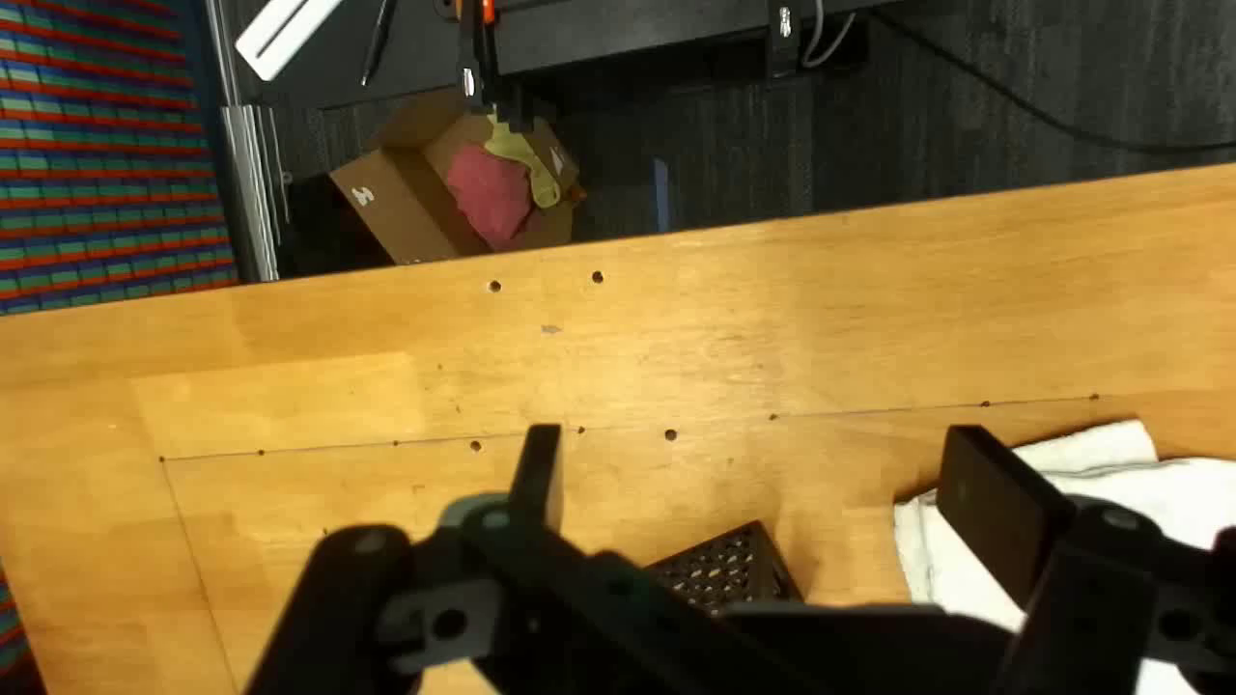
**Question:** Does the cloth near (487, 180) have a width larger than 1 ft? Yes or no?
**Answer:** No

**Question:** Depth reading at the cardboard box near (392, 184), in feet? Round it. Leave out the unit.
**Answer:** 4

